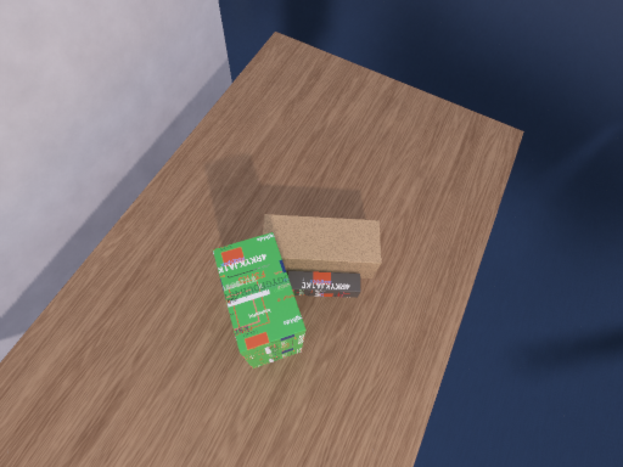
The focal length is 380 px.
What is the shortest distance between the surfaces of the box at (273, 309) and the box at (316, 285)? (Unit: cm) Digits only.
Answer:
0.7
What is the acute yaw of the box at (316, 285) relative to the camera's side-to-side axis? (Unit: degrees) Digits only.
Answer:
1
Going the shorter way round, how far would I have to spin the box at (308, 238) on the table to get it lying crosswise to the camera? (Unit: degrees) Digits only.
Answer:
2
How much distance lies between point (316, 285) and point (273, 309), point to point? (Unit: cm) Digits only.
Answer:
17.4
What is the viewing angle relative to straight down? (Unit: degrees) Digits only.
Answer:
25
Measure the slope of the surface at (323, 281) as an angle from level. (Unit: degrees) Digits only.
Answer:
0
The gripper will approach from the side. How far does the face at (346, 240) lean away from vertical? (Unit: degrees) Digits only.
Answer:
90
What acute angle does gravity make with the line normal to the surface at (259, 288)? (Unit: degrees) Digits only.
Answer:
0
